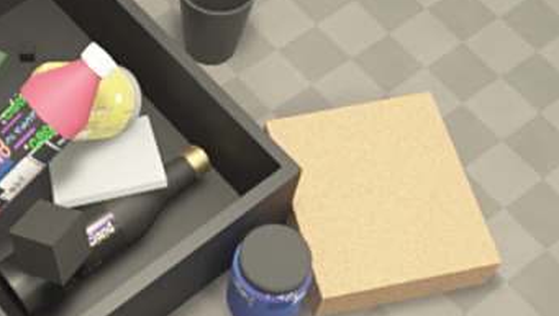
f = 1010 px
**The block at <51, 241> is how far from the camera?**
32.8 inches or so.

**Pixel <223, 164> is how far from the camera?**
39.6 inches or so.

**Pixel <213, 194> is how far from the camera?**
40.1 inches or so.

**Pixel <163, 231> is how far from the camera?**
39.0 inches or so.

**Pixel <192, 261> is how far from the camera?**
34.5 inches or so.

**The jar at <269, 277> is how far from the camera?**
34.4 inches or so.

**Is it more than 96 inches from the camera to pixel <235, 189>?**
No

